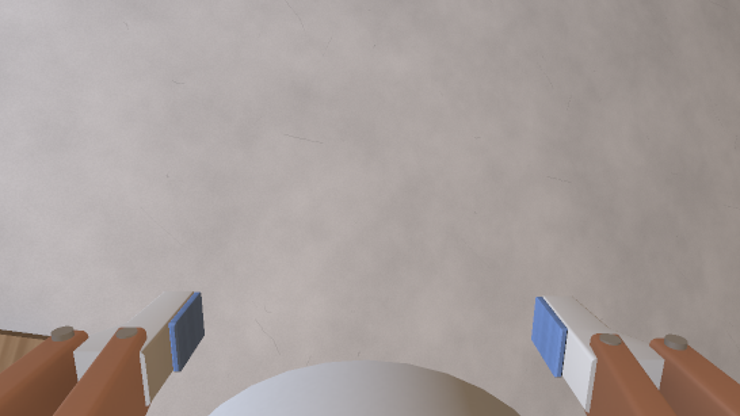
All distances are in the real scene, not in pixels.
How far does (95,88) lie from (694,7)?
47.7 cm

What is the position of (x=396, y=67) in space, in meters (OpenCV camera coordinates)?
(0.017, -0.089, 0.306)

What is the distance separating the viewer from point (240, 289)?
0.253 metres

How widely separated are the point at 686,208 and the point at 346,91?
294 millimetres

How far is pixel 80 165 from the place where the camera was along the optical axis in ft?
0.762

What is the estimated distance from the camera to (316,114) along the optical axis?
11.09 inches

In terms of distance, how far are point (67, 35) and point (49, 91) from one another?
0.098 feet

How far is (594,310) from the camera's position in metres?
0.340

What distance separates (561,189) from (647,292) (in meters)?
0.105

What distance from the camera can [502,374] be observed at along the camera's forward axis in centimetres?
30.5

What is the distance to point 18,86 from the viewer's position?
0.227 m

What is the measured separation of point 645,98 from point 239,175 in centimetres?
32.6

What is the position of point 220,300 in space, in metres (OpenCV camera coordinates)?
(-0.077, 0.048, 0.248)

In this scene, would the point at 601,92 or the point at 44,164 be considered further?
the point at 601,92

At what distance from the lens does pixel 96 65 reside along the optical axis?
241mm

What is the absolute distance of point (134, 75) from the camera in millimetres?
247

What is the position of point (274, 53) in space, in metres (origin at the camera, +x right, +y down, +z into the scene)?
(-0.055, -0.089, 0.277)

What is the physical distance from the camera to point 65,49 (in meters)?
0.237

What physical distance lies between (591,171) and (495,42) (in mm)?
118
